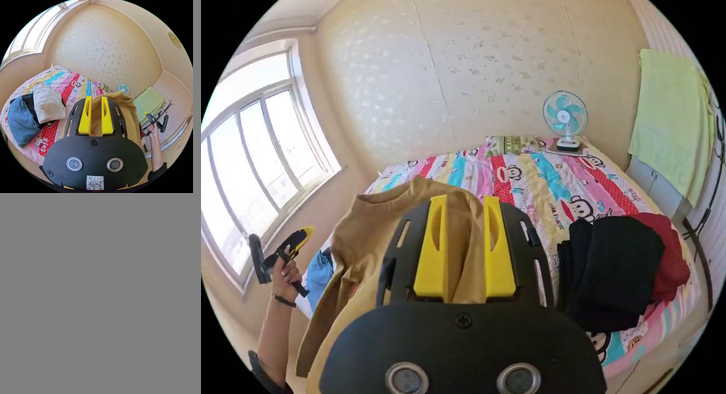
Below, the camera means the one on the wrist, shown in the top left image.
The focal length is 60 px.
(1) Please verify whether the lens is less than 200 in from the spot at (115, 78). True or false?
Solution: true
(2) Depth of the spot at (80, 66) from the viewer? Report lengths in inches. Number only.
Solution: 53
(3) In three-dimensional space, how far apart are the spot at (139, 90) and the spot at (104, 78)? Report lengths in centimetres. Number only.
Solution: 166
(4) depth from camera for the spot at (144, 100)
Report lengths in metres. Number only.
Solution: 1.87
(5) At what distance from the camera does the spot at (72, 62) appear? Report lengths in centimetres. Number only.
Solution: 127
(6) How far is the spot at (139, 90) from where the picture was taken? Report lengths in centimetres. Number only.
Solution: 202
